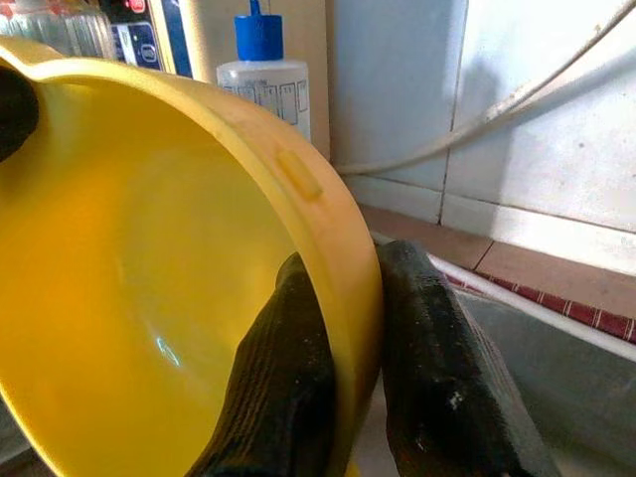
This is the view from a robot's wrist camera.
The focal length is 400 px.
camera-to-point at (508, 103) distance: 30 cm.
depth of the point at (142, 414): 15 cm.
the point at (533, 74) range from camera: 31 cm.
the point at (153, 246) to the point at (508, 103) straight line: 28 cm.
the point at (142, 414) to the point at (334, 325) dist: 13 cm.
more distant: the point at (334, 325) or the point at (145, 417): The point at (145, 417).
far object the point at (451, 235) vs the point at (153, 246): The point at (451, 235).
